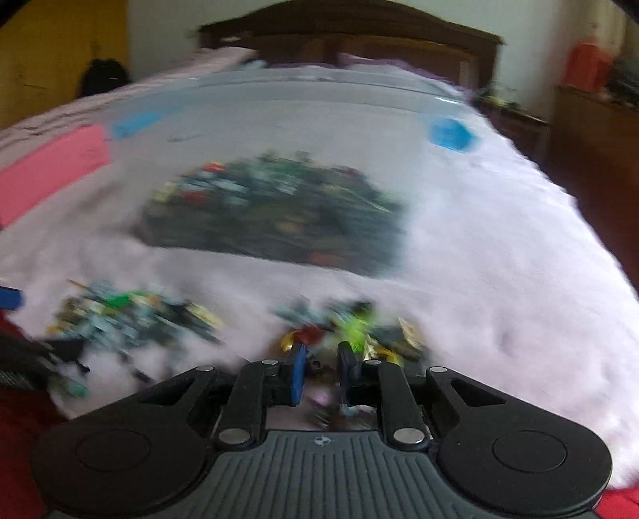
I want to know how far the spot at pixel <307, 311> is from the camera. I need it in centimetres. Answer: Its depth is about 19.4 centimetres.
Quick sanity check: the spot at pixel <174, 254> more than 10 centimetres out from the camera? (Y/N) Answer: Y
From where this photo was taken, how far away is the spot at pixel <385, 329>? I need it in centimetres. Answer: Maybe 18.3 centimetres.
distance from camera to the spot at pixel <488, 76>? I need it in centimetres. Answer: Estimated at 134.3 centimetres.
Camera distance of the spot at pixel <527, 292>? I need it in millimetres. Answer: The depth is 213 millimetres.
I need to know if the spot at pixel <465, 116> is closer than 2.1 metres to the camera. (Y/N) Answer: Y
